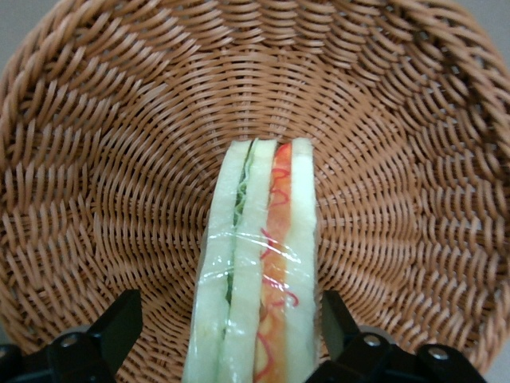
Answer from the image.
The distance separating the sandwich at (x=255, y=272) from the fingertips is 39 mm.
